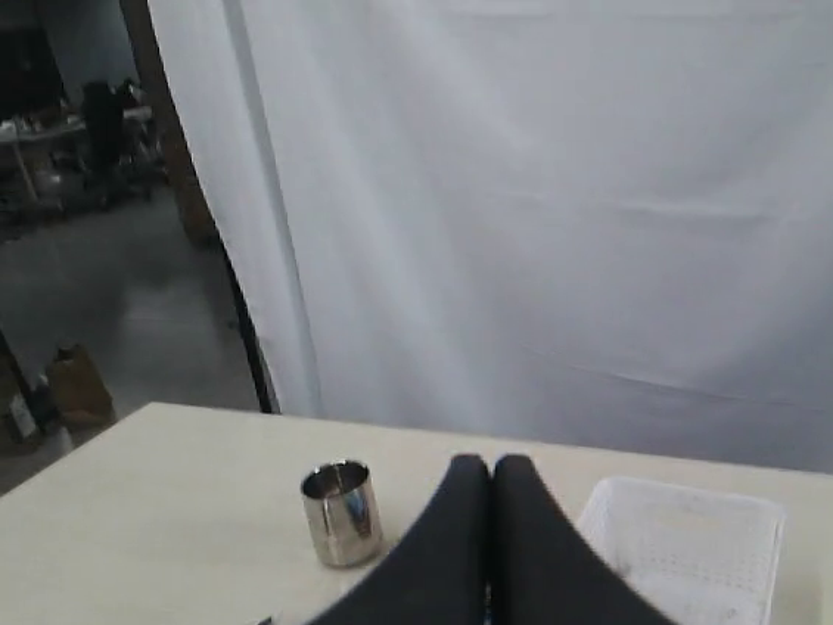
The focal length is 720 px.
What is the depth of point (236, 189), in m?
1.291
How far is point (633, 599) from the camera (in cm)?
7.5
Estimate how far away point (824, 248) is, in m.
0.989
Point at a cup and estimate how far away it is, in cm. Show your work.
Location: (342, 515)
Edges: (331, 462), (353, 565)
Size in pixels = sqrt((353 - 331)^2 + (565 - 462)^2) = 105 px
True size: about 9.8 cm
Depth = focal length * true size / size in pixels = 720 * 9.8 / 105 = 67.2 cm
